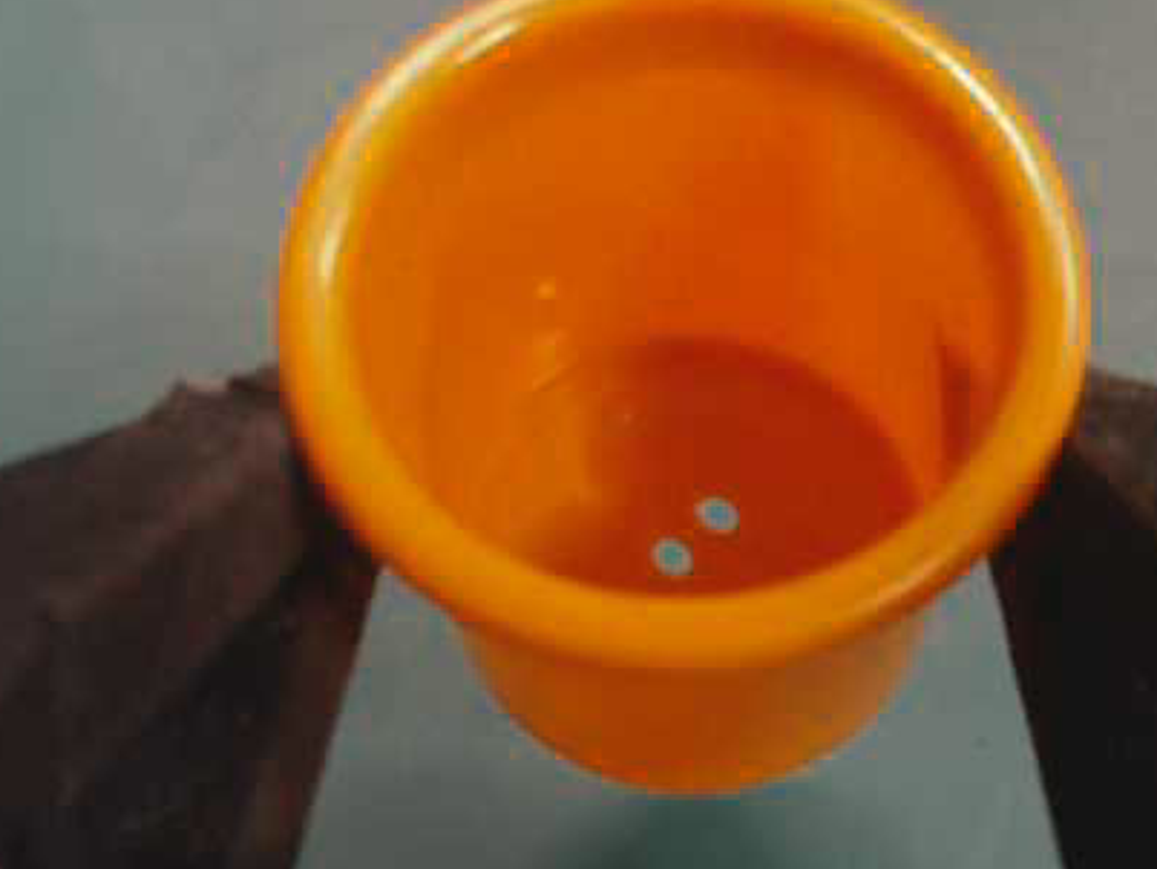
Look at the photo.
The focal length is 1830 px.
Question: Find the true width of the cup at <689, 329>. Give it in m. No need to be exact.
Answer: Approximately 0.05m.

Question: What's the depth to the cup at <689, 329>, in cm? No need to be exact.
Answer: Its depth is about 16cm.

